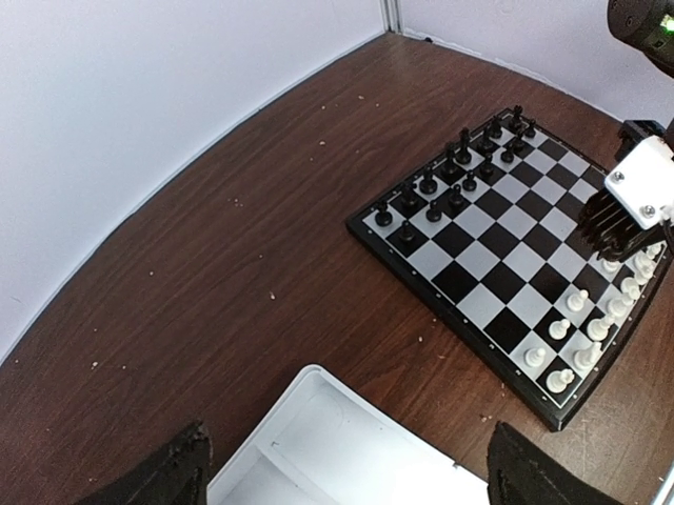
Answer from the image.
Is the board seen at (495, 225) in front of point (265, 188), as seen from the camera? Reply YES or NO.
YES
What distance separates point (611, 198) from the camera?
15.2 cm
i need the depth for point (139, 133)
43.9 cm
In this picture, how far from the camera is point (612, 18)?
12.6 cm
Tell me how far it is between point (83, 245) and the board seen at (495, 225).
57.8 cm
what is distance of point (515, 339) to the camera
27.0 cm
